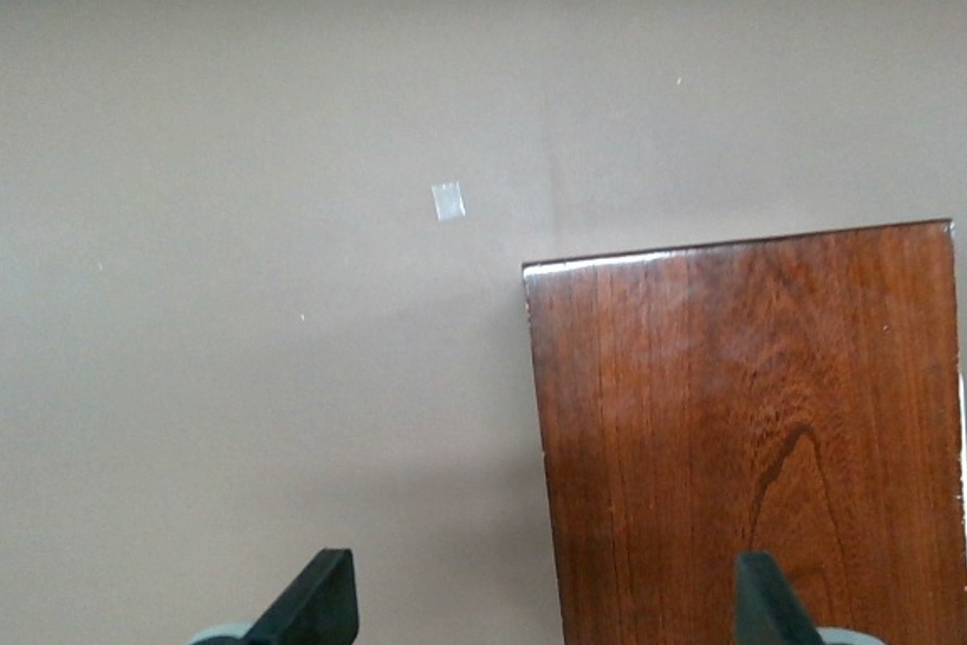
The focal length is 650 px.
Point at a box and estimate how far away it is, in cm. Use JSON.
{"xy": [759, 484], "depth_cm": 39.3}
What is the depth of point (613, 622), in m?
0.397
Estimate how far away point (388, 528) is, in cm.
60.4
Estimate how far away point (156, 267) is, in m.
0.576
